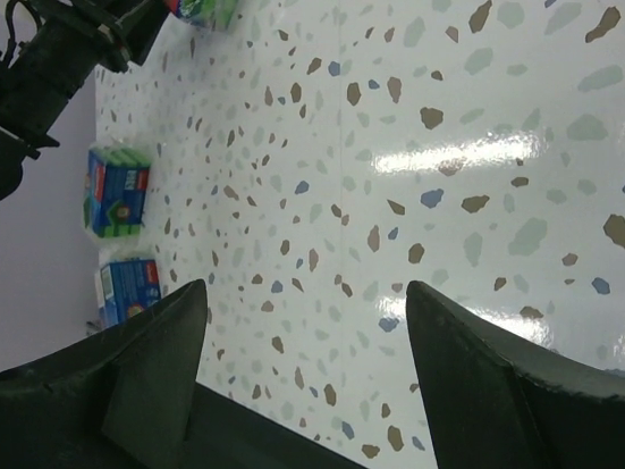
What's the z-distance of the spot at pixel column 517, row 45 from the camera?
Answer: It's about 0.269m away.
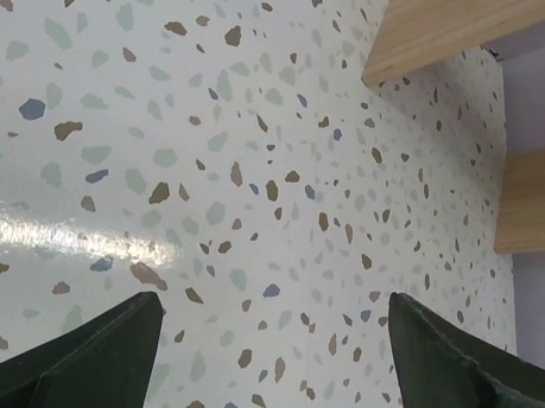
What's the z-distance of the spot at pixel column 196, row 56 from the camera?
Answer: It's about 0.380m away.
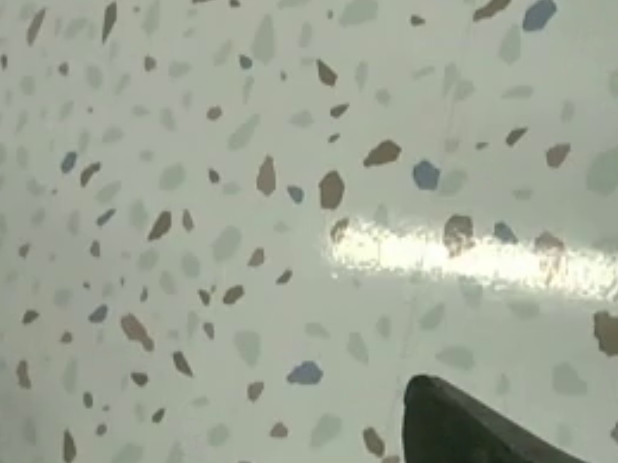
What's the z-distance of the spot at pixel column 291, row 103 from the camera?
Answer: It's about 0.480m away.
